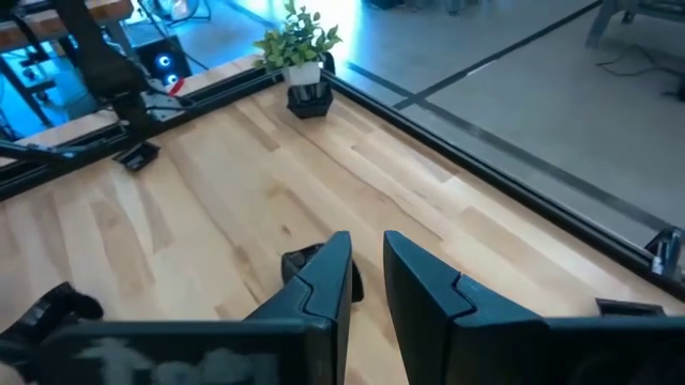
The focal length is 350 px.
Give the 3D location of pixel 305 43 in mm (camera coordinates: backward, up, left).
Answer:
(-659, 278, 68)

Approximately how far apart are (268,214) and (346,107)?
0.29 metres

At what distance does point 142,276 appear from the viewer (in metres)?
0.45

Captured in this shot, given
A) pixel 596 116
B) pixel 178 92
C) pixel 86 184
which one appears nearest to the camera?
pixel 86 184

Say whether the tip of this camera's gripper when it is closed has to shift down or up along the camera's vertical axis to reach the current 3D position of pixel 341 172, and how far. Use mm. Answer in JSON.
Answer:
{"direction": "up", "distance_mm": 46}

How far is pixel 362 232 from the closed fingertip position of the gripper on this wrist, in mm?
368

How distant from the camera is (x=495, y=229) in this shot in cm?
46.0

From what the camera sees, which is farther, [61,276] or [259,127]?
[259,127]

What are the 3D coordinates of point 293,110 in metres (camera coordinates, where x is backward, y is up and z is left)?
(-0.672, 0.152, 0.092)

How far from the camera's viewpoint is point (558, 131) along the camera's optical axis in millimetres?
1941

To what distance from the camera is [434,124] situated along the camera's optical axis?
206.2 cm

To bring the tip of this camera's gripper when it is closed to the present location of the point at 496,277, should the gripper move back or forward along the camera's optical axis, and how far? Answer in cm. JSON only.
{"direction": "forward", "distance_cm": 30.2}

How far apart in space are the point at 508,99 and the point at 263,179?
207.9 centimetres

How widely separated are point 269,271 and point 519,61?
2.70 metres

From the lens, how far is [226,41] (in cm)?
311.6

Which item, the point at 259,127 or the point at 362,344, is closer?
the point at 362,344

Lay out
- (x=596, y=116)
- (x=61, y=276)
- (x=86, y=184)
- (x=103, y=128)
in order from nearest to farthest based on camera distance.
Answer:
(x=61, y=276), (x=86, y=184), (x=103, y=128), (x=596, y=116)

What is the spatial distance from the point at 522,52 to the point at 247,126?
2.63 m

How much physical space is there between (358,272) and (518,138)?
182.8cm

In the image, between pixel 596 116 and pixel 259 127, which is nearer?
pixel 259 127

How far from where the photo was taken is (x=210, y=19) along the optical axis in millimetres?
3561

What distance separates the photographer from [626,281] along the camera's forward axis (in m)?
0.39

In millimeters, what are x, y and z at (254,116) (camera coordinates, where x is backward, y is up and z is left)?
(-700, 148, 175)

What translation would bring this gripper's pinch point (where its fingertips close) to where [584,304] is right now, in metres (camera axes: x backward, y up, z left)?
(-0.270, -0.107, -0.256)

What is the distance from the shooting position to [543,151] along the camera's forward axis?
1.84 metres

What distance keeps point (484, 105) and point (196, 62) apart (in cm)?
213.7

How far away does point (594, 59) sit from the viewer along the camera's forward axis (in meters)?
2.44
